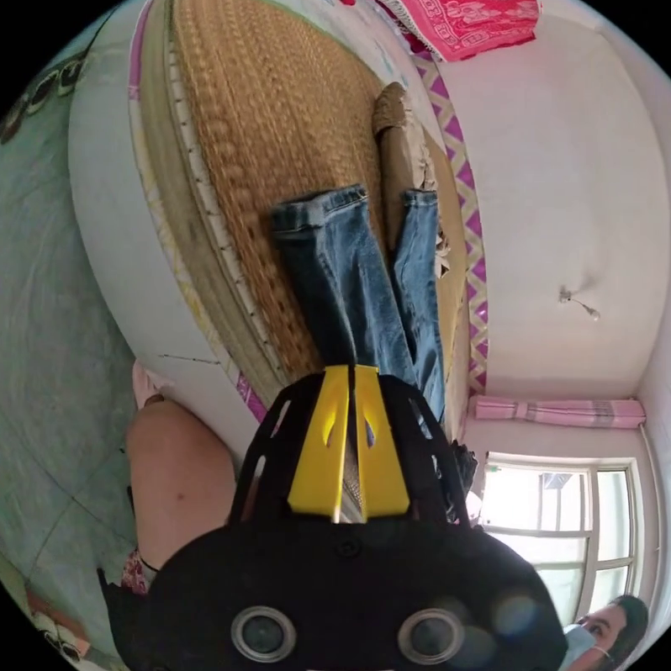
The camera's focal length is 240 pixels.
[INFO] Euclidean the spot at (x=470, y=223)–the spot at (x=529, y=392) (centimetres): 229.4
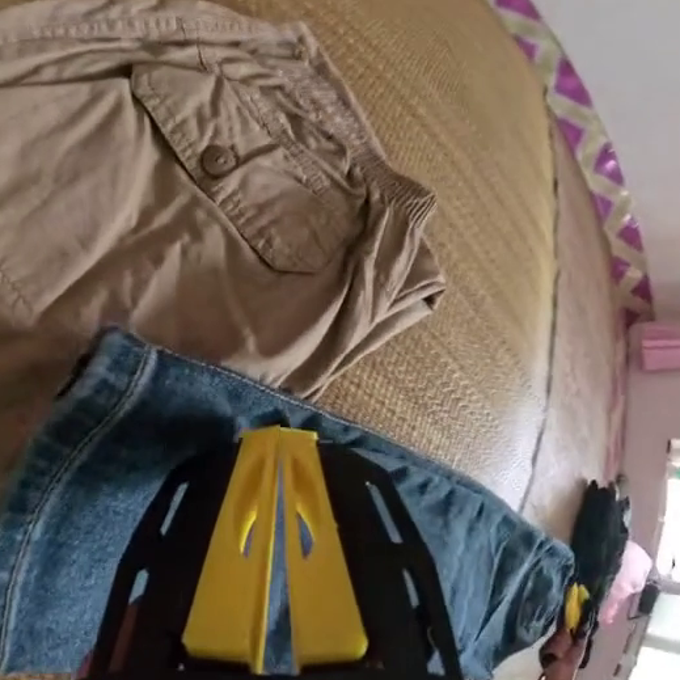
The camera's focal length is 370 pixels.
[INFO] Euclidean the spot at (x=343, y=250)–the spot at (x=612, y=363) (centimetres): 201.6
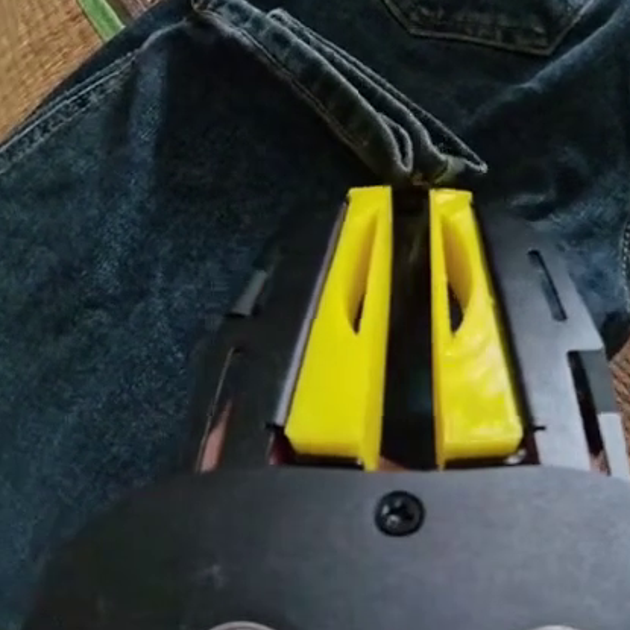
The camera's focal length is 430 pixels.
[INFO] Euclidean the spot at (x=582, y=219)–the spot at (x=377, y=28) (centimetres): 17.5
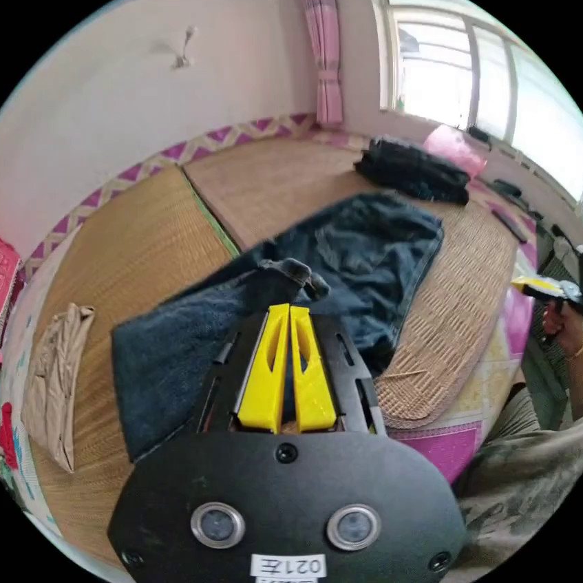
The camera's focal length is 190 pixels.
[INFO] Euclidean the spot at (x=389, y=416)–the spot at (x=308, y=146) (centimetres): 170.5
